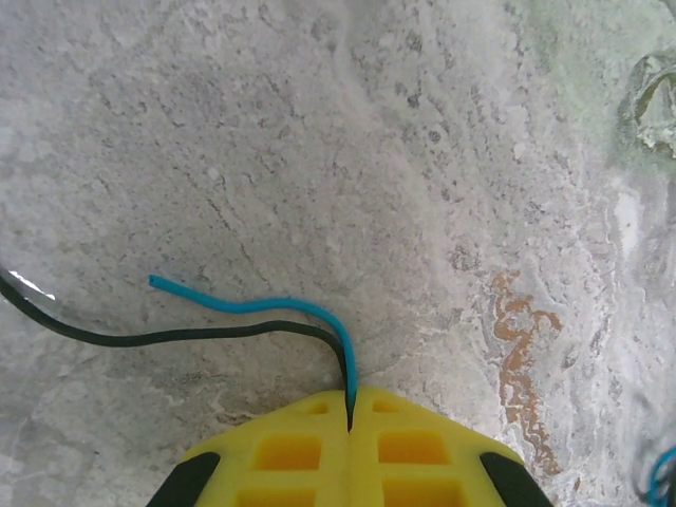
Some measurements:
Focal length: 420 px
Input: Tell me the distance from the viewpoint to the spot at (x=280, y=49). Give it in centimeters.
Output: Approx. 7.0cm
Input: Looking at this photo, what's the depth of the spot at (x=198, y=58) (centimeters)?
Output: Approx. 6.6cm
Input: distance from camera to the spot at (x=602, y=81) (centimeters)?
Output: Approx. 9.1cm
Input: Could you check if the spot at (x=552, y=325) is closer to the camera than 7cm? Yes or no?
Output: No
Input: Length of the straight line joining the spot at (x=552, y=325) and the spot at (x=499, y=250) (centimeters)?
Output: Approx. 2.9cm
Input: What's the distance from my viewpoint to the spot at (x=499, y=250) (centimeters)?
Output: Approx. 9.4cm
